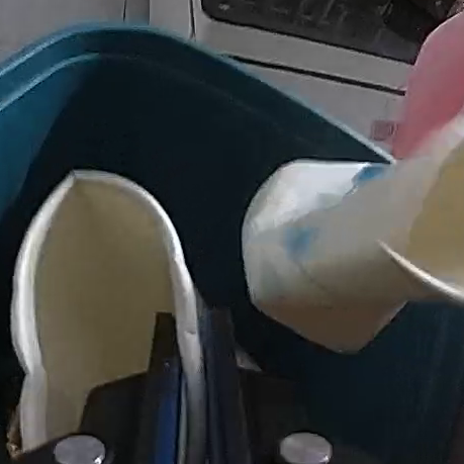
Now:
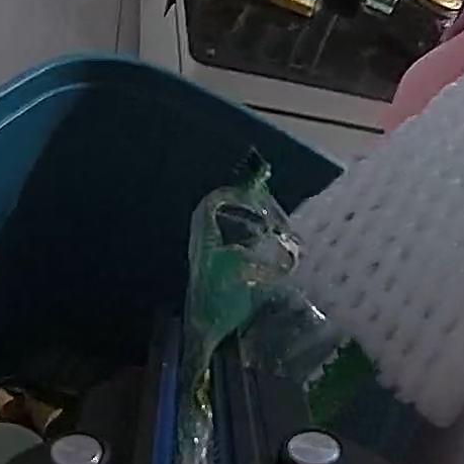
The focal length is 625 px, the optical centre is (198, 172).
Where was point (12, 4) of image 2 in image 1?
out of view
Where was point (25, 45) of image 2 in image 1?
out of view
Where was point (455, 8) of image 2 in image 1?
out of view
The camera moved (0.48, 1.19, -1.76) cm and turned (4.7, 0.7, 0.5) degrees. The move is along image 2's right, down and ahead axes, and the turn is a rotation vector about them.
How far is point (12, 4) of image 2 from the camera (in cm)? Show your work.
Match in image 1: out of view, so can't triangulate
Estimated depth: about 144.3 cm
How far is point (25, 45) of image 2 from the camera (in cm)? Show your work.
Match in image 1: out of view, so can't triangulate
Estimated depth: about 135.0 cm
